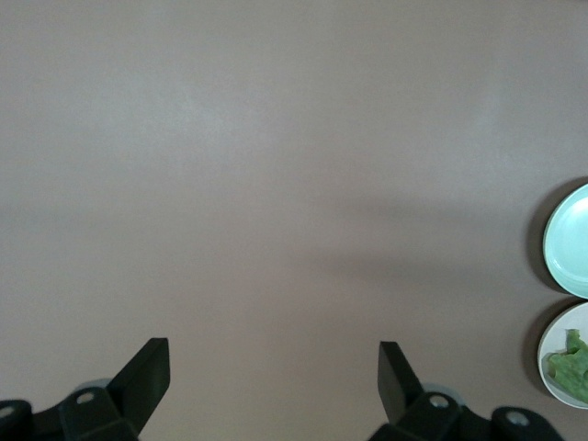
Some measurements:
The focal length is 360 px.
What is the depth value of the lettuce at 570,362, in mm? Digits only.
591
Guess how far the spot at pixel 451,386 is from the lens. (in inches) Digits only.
24.2
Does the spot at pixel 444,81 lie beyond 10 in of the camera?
Yes
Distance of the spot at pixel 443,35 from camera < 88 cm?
Yes
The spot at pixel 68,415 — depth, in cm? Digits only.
10.1
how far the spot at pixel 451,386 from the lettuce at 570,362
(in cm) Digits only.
19.6
